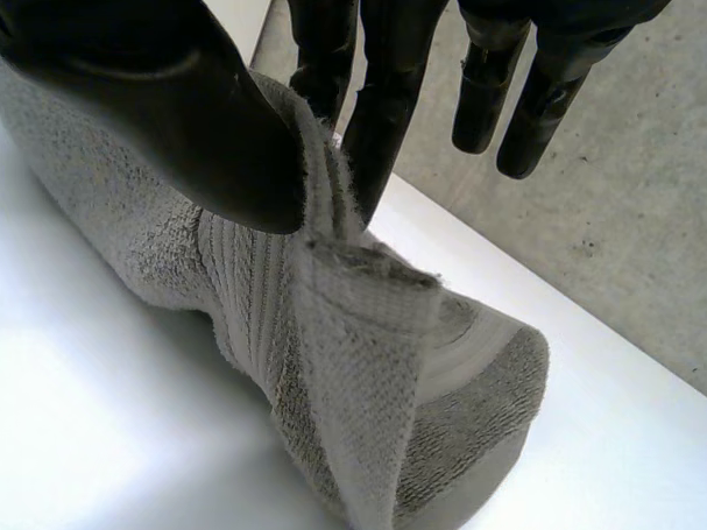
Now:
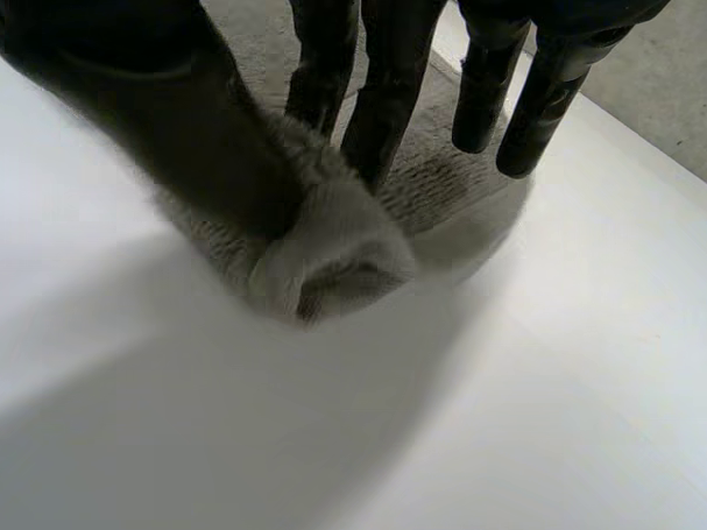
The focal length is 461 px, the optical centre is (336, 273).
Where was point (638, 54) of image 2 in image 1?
[640, 285]
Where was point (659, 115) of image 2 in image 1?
[669, 341]
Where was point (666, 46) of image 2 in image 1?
[665, 281]
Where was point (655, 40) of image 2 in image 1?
[653, 275]
